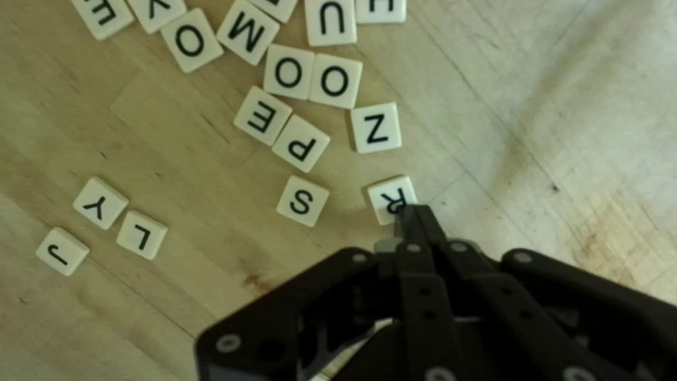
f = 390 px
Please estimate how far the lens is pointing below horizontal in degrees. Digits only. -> 71
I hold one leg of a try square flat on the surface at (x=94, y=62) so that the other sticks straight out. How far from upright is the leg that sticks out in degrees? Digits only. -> 0
